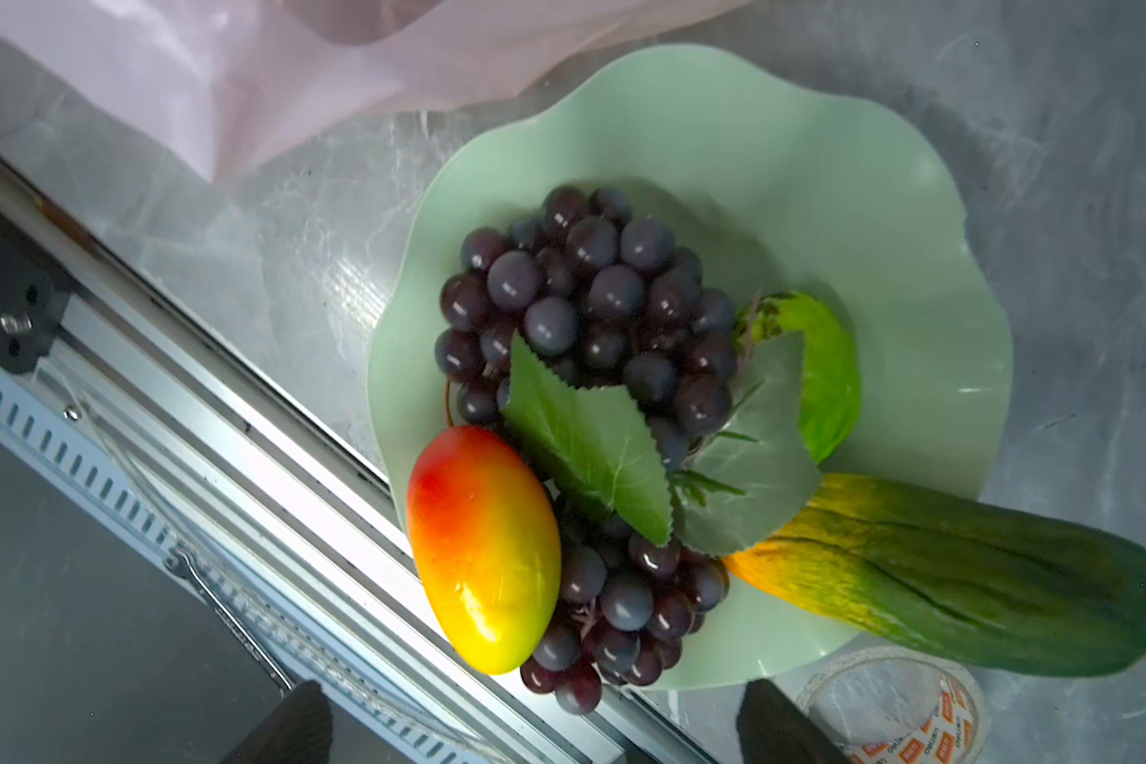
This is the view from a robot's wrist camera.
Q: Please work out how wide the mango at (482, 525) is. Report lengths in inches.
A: 1.8 inches
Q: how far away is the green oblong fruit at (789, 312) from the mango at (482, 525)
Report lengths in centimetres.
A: 12.4 centimetres
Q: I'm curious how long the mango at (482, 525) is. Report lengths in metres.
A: 0.077 metres
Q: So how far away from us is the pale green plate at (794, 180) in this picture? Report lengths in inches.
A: 6.7 inches
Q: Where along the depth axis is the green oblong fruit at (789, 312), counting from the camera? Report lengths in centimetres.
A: 17.0 centimetres
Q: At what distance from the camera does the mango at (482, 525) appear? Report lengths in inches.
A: 5.8 inches
